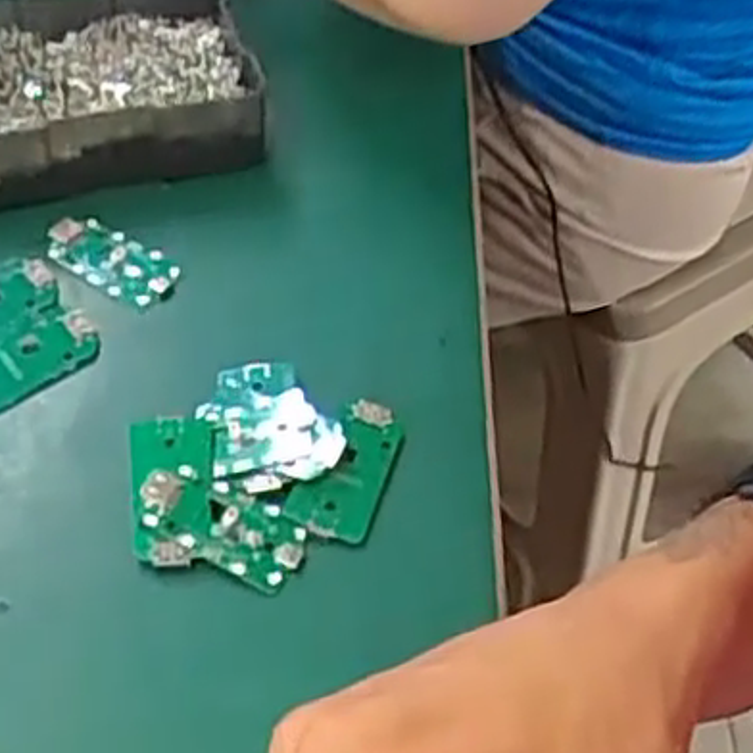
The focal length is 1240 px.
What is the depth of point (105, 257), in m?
0.57
